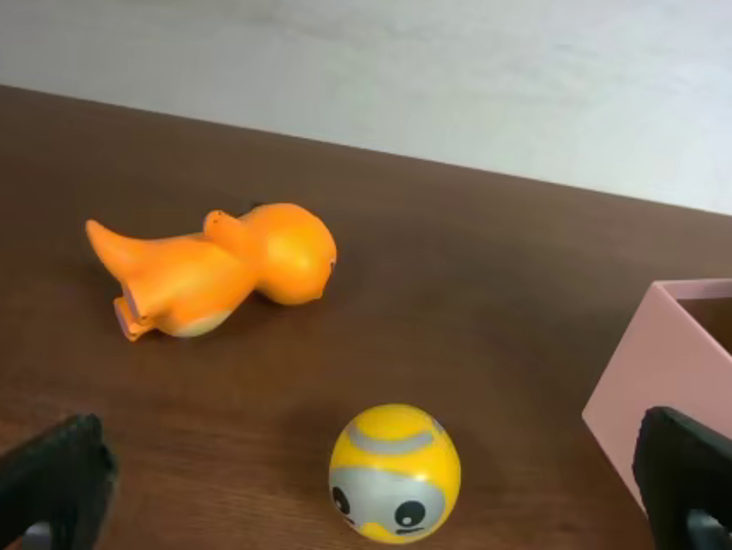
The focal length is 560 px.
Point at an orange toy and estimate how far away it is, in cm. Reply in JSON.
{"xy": [190, 275], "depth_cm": 30.6}
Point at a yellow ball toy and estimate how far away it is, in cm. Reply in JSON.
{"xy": [395, 473], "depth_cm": 22.5}
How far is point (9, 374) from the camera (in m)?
0.293
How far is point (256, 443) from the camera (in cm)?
28.2
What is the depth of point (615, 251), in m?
0.517
